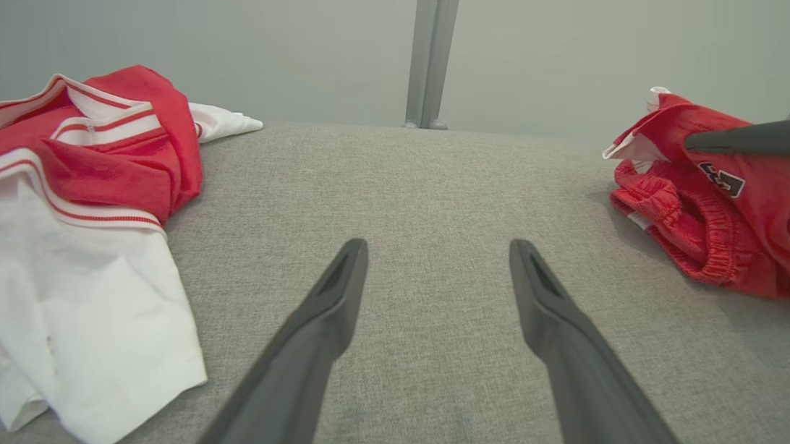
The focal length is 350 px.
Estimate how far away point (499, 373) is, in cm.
17.5
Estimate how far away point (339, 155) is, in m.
0.31
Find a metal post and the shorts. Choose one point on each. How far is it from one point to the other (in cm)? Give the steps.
Metal post: pixel (430, 55), depth ≈ 65.1 cm
Shorts: pixel (732, 228), depth ≈ 22.6 cm
Offset in the image plane ≈ 38.0 cm
Depth offset = 65.1 - 22.6 = 42.5 cm
Total distance = √(offset in the image plane² + depth offset²) = √(38.0² + 42.5²) = 57.0 cm
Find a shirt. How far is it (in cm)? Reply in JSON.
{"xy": [72, 221], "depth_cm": 16.4}
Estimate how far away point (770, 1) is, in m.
0.69
